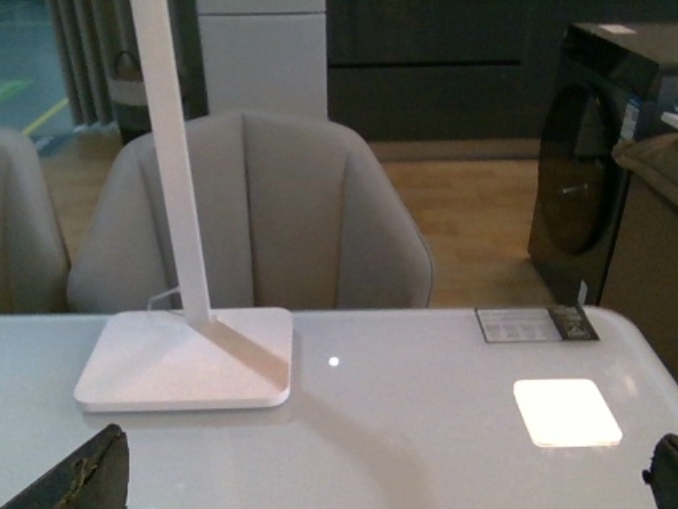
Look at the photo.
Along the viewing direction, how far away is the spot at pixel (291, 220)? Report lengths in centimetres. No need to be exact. The camera is 96 centimetres from the spot at pixel (291, 220).
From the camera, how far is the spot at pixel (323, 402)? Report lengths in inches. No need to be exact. I'd estimate 26 inches.
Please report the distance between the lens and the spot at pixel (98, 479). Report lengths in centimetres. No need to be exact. Estimated at 8 centimetres.
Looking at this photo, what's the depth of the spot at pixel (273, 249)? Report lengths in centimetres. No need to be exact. It's about 98 centimetres away.
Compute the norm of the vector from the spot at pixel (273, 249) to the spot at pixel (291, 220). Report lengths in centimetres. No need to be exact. That's roughly 5 centimetres.
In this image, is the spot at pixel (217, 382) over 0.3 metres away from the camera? Yes
